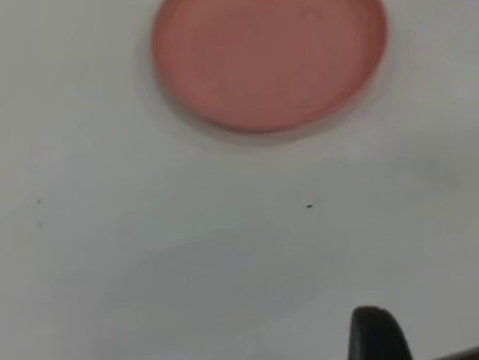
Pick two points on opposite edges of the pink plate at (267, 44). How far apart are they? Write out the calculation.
True size ≈ 19.9 cm
Edge pixels: (152, 45), (385, 45)
Size in the image = 385 - 152 = 233 px
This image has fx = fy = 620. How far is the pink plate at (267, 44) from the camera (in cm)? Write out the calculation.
Distance from the camera = focal length · true size / size in the image = 620 · 19.9 / 233 = 53.0 cm
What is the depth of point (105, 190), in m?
0.49
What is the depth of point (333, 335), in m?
0.43
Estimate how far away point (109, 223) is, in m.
0.48
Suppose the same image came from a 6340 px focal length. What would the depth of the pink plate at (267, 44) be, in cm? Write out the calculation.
Distance from the camera = focal length · true size / size in the image = 6340 · 19.9 / 233 = 541.5 cm
